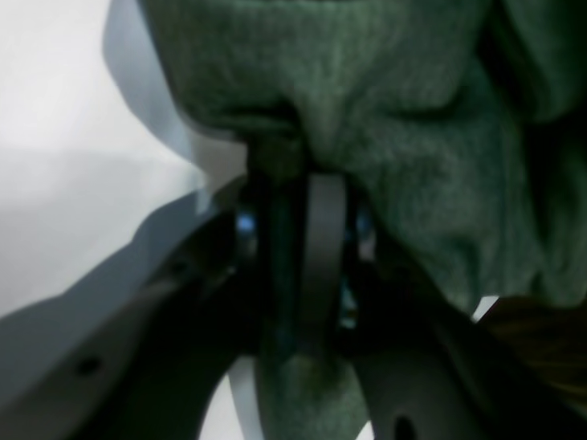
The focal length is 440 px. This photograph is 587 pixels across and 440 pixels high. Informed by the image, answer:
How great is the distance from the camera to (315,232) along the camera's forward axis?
0.092 m

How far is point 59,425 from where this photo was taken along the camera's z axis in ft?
0.168

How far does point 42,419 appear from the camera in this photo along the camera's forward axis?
5.2cm

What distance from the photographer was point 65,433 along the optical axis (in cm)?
5.0

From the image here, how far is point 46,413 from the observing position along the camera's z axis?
0.174 feet
